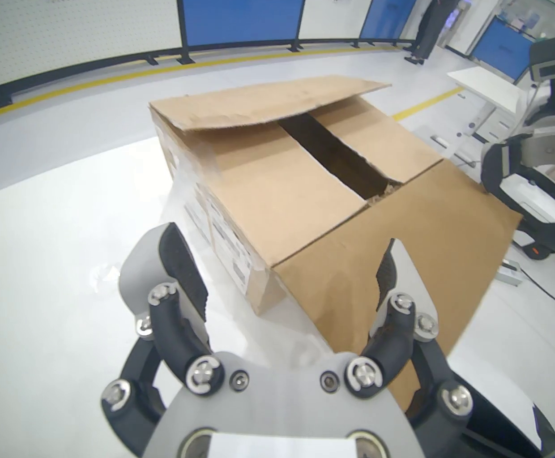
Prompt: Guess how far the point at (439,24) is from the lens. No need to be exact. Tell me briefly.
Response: 3.19 m from the camera.

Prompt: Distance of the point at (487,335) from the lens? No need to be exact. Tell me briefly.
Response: Around 0.99 m.

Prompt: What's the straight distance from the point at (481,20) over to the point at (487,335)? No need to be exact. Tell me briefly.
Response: Best guess: 7.26 m.

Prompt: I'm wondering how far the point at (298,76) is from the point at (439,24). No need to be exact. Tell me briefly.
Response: I'd say 3.24 m.

